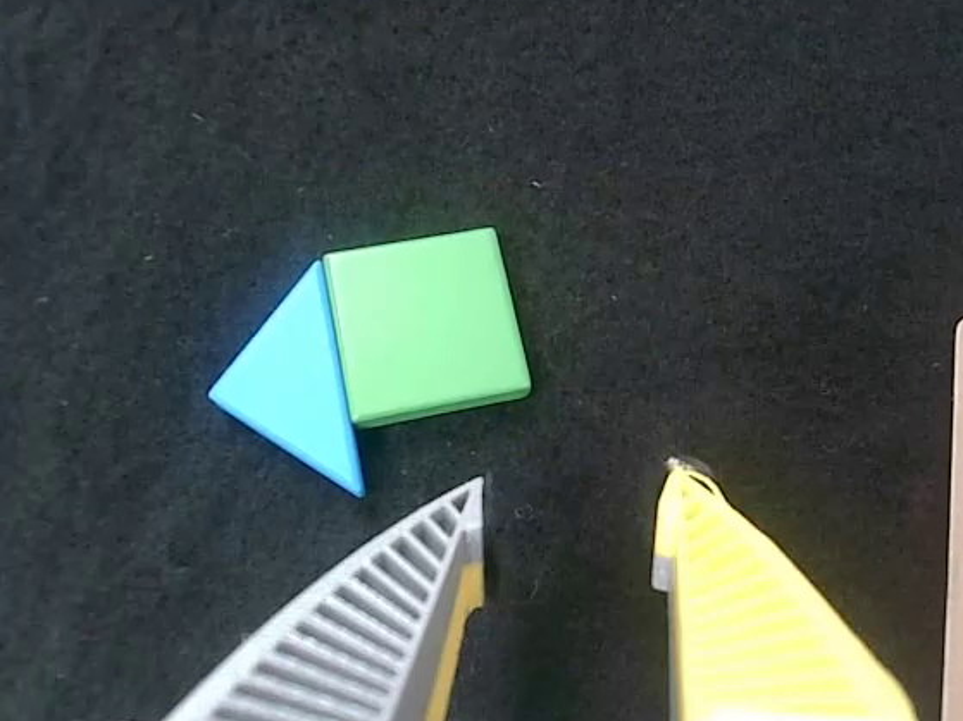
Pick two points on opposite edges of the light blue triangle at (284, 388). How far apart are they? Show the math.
Real span: about 2.3 cm
Opposite edges: (215, 402), (342, 378)
Apparent span = sqrt((342 - 215)^2 + (402 - 378)^2) = 129 px
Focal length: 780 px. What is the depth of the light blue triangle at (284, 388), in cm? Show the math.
Depth = focal length * real span / apparent span = 780 * 2.3 / 129 = 13.9 cm
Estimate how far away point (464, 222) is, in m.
0.17
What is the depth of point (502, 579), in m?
0.15
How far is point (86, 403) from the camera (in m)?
0.15
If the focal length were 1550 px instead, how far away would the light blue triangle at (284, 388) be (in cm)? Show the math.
Depth = focal length * real span / apparent span = 1550 * 2.3 / 129 = 27.6 cm
